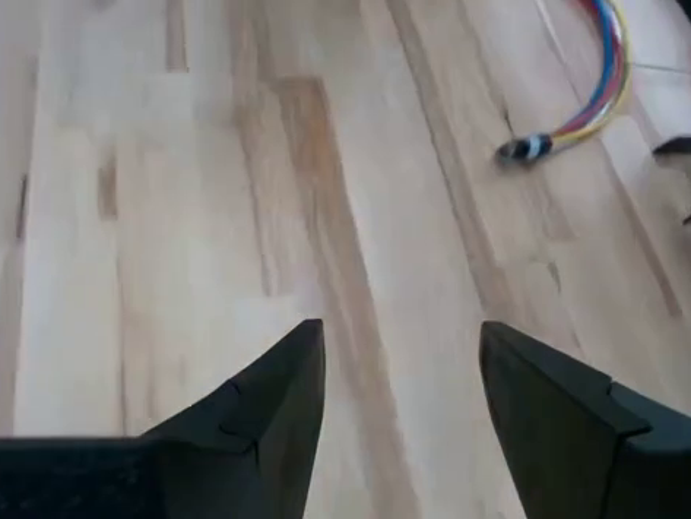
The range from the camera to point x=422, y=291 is 282 mm.
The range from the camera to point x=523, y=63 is 390 mm.
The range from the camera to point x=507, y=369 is 87 mm.
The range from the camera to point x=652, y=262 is 328 mm.
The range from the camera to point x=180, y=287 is 254 mm.
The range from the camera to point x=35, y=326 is 232 mm.
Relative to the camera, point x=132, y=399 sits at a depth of 227 mm.
